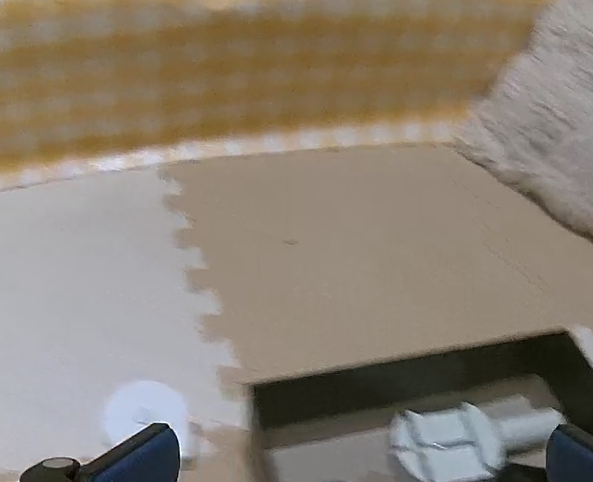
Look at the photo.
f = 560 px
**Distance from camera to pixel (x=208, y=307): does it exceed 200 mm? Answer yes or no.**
yes

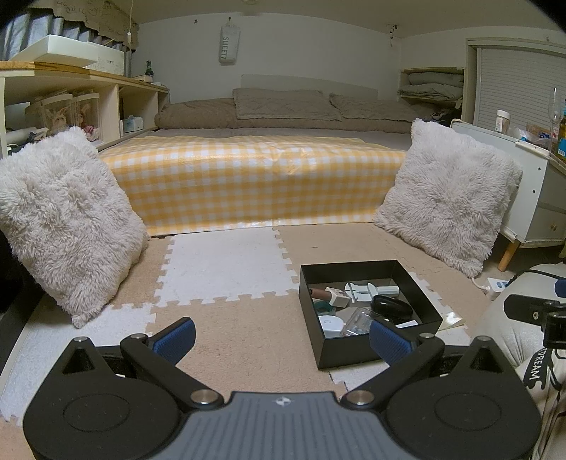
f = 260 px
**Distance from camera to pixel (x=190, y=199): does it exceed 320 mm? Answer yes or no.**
yes

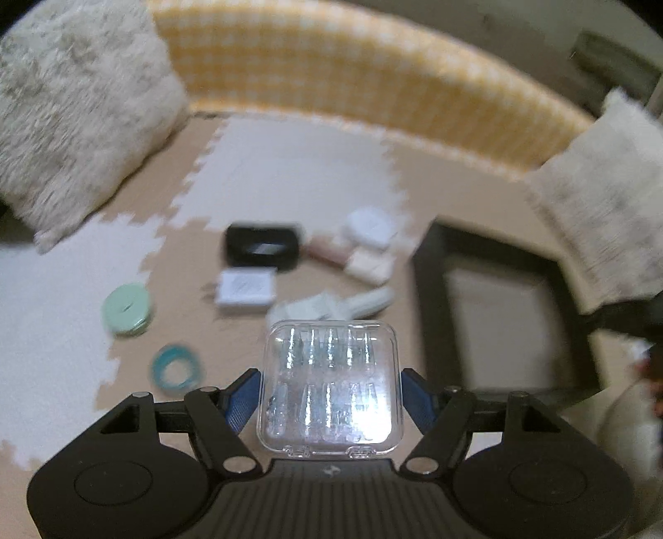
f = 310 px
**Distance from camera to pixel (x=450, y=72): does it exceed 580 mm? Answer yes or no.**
no

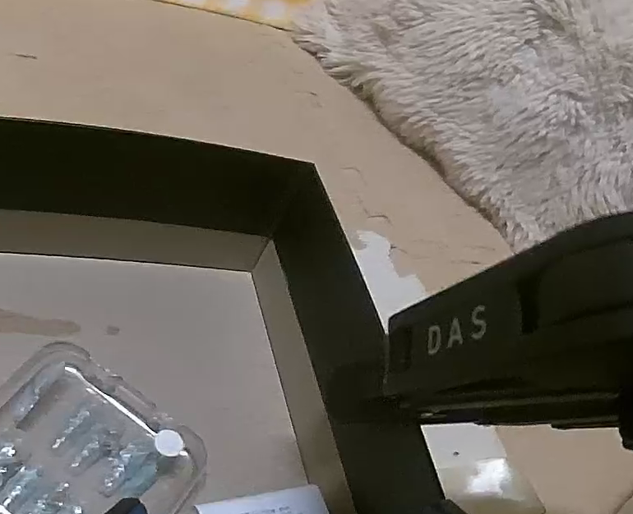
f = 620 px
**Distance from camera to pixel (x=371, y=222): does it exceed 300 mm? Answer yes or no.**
yes

